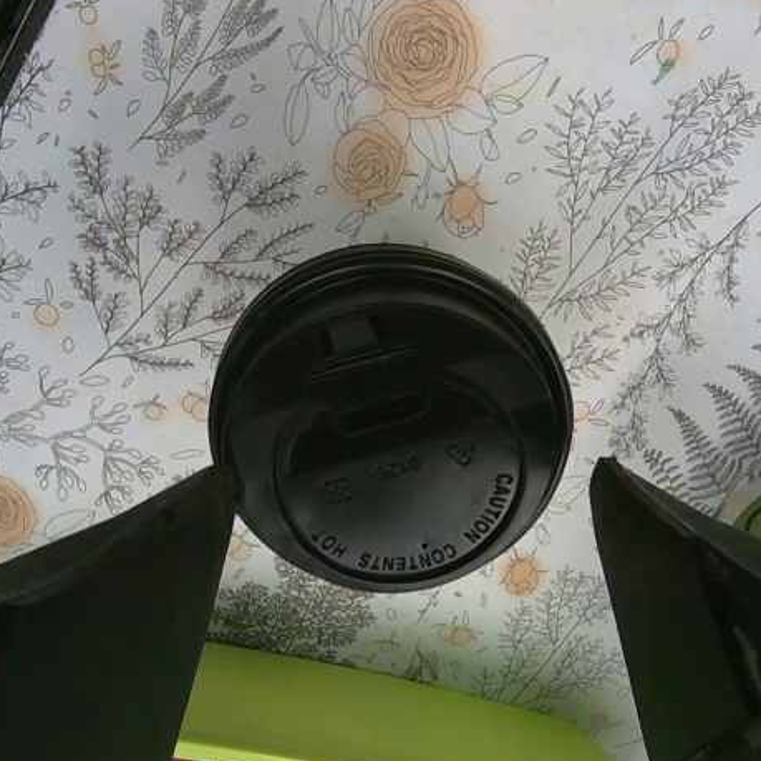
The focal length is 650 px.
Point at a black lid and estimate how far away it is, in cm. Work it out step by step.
Position in the image: (393, 408)
Edge pixels: (228, 345), (551, 492)
Size in pixels = sqrt((551 - 228)^2 + (492 - 345)^2) = 355 px
Real size ≈ 8.4 cm
Depth = focal length * real size / size in pixels = 650 * 8.4 / 355 = 15.4 cm
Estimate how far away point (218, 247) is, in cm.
24.8
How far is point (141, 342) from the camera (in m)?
0.259
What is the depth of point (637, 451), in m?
0.290
